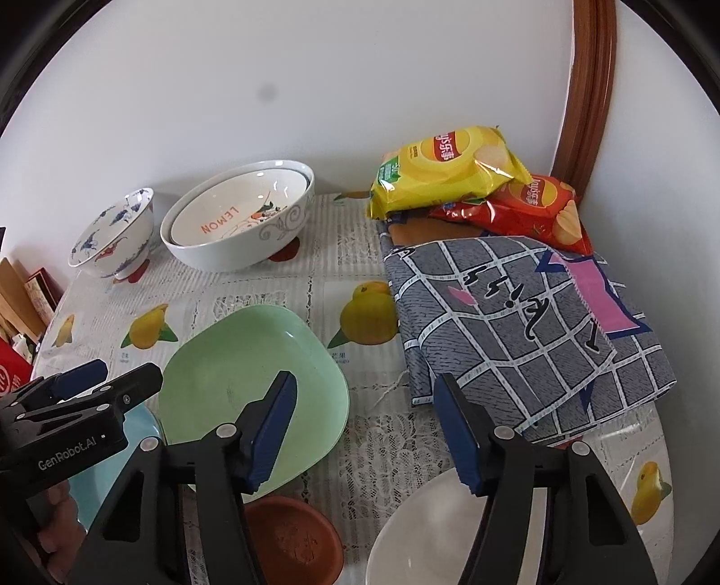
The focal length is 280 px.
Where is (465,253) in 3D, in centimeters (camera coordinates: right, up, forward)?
(8.7, 4.7, 22.8)

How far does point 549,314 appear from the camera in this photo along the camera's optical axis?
20.3cm

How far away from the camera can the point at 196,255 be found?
0.229m

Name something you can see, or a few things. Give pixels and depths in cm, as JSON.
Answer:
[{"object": "yellow crisp packet", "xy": [446, 173], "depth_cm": 26.0}, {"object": "grey checked cloth", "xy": [518, 324], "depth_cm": 19.9}, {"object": "red packet", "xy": [527, 212], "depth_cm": 25.9}]

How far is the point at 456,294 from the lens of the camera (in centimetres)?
20.5

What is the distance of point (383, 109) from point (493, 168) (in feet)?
0.637

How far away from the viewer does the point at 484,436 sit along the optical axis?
0.240ft

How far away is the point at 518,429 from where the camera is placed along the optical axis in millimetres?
117

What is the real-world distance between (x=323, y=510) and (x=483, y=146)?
356mm

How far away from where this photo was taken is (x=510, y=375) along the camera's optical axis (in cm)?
14.9

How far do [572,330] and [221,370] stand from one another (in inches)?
12.16

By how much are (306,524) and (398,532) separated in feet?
0.197

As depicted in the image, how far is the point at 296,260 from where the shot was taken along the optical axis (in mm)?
299

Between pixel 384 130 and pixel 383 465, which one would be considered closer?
pixel 383 465

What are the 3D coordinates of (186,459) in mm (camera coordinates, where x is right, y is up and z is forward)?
(-54, -46, 61)

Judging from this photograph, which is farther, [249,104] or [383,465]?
[249,104]

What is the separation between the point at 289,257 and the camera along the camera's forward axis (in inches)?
11.93

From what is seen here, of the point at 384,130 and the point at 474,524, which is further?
the point at 384,130
